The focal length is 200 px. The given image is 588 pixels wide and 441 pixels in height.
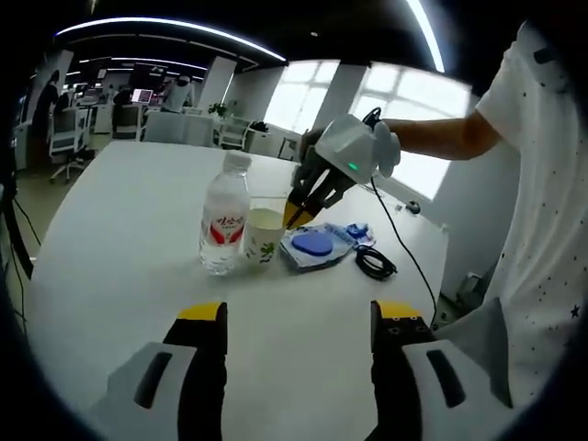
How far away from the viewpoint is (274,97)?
160.58 inches

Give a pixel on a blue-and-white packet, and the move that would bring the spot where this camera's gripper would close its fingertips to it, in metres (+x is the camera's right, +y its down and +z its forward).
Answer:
(315, 244), offset (0.038, 0.007, 0.296)

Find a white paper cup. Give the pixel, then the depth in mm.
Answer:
(263, 236), 275 mm

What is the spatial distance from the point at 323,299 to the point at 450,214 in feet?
7.81

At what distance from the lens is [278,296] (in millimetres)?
274

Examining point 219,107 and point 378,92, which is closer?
point 378,92

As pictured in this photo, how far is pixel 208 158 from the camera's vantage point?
0.75 metres

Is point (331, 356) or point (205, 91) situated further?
point (205, 91)

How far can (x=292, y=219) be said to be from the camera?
0.29 m

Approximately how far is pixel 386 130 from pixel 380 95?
306.0cm

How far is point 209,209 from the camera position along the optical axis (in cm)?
21.6

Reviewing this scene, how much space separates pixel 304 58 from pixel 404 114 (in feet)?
9.12

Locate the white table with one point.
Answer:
(119, 239)

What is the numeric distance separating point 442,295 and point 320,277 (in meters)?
2.55

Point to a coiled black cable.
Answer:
(372, 263)

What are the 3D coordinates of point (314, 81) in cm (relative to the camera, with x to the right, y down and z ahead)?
(31.2, -281.5, 324.1)

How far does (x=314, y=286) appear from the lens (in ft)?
1.05

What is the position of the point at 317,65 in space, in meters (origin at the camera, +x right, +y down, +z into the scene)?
(0.381, -3.238, 3.148)

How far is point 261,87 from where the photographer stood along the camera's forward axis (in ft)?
14.48

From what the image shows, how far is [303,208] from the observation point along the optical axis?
0.936 feet

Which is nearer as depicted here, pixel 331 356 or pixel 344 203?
pixel 331 356

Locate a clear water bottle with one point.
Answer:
(223, 217)
